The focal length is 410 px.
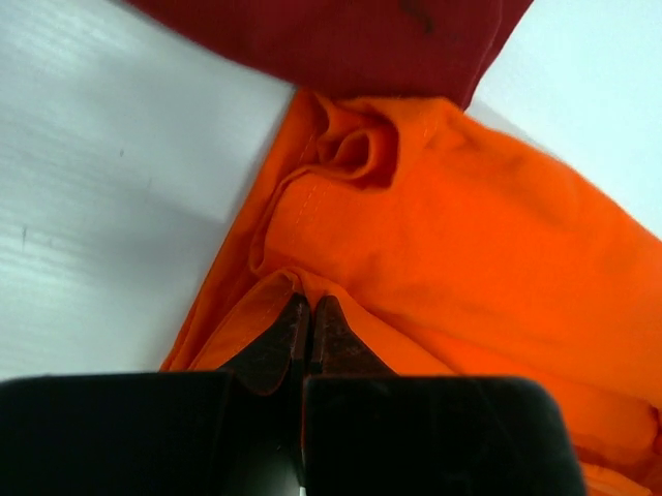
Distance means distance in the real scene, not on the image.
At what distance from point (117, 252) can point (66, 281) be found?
0.77 inches

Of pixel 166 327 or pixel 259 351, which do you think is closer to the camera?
pixel 259 351

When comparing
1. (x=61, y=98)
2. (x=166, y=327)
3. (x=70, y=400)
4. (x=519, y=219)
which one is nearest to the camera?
(x=70, y=400)

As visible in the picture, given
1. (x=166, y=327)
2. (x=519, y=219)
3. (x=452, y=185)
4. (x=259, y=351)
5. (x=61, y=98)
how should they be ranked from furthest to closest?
(x=519, y=219)
(x=452, y=185)
(x=166, y=327)
(x=61, y=98)
(x=259, y=351)

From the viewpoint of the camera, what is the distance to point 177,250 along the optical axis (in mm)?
152

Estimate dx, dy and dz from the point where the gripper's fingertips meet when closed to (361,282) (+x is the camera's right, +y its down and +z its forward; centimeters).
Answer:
(1.8, -0.3, 3.1)

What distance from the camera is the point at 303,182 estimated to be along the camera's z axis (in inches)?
6.09

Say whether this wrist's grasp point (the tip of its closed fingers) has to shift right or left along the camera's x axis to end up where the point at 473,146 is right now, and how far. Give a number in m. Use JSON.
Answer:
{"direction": "right", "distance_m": 0.065}

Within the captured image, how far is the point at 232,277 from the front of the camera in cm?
16.2

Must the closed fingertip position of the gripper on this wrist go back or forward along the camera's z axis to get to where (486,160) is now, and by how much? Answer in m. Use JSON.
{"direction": "forward", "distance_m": 0.028}

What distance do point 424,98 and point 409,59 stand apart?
0.048 feet

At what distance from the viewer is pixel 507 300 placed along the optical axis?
22.1cm

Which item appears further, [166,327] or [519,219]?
[519,219]

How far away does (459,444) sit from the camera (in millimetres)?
31

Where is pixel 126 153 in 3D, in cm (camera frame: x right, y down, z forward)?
(-6.9, -3.4, 13.5)

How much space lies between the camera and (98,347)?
0.15 meters

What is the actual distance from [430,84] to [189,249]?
108 millimetres

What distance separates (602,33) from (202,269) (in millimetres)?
215

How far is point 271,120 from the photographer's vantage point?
0.15 metres

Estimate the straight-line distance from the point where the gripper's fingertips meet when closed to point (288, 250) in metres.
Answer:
0.03

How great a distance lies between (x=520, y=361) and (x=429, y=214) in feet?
0.41

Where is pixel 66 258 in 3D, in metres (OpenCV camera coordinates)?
(-0.093, 0.002, 0.139)

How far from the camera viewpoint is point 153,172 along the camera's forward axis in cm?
14.0

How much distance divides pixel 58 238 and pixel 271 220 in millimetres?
72

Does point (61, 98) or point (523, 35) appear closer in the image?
point (61, 98)

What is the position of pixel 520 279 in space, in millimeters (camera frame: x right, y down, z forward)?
(102, 14, 221)

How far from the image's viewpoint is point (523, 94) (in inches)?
7.35
